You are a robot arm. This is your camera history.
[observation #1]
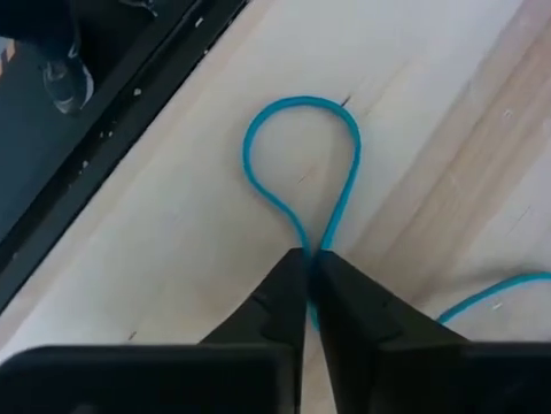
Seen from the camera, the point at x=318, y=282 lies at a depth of 9.6 cm.
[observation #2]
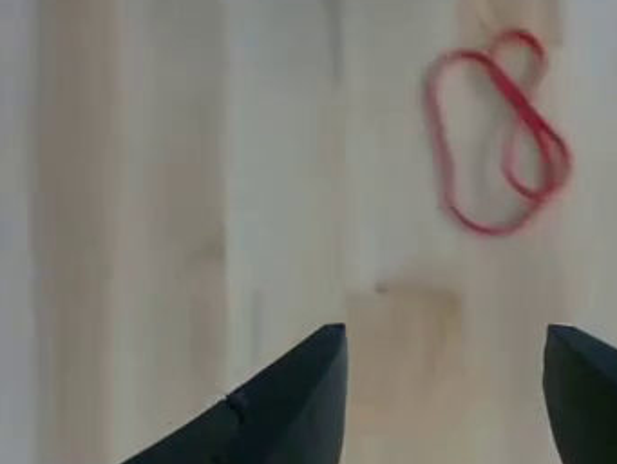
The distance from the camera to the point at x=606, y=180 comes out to 20.9 cm.
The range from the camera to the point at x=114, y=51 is 24.8 cm.
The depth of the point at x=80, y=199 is 24.3 cm.
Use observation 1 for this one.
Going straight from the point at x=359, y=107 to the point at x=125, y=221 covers 7.1 cm.
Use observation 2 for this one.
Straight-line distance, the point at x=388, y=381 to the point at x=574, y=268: 8.1 cm.
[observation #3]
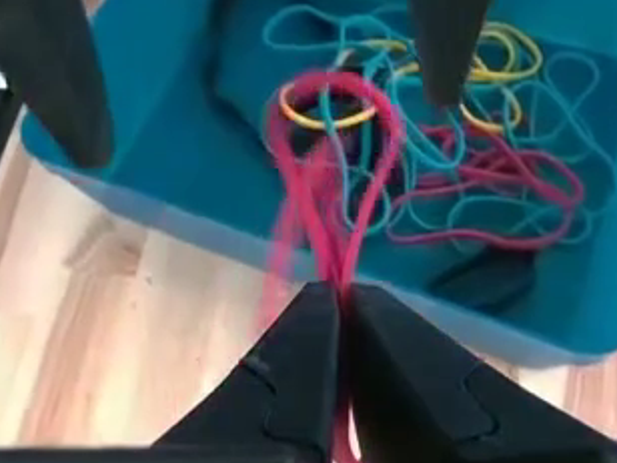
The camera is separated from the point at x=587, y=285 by 27.9 cm.
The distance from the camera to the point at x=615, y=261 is 26.0 cm.
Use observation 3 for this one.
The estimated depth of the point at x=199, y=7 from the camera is 35.7 cm.
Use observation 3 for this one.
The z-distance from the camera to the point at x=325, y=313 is 9.2 cm.
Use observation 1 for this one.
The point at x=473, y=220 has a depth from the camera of 10.3 cm.
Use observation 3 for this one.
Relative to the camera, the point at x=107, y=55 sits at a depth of 30.7 cm.
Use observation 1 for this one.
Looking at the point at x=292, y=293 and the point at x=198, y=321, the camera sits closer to the point at x=292, y=293.
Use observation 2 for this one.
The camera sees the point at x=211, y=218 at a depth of 23.3 cm.
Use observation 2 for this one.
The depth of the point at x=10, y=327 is 24.1 cm.
